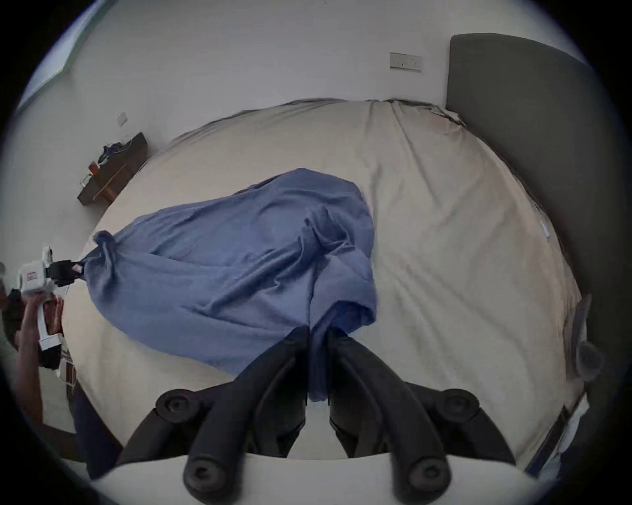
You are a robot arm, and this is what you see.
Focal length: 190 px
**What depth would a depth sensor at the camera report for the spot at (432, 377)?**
Looks like 150 mm.

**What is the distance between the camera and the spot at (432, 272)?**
Roughly 219 mm from the viewpoint.

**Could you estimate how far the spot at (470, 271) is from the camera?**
That's 209 mm.

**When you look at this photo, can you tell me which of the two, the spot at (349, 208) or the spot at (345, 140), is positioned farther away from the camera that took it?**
The spot at (345, 140) is deeper.

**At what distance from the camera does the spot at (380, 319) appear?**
I'd estimate 199 mm.

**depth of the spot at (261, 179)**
About 390 mm.

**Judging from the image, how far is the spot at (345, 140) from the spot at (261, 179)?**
roughly 261 mm

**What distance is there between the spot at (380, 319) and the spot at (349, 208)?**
It comes to 163 mm.

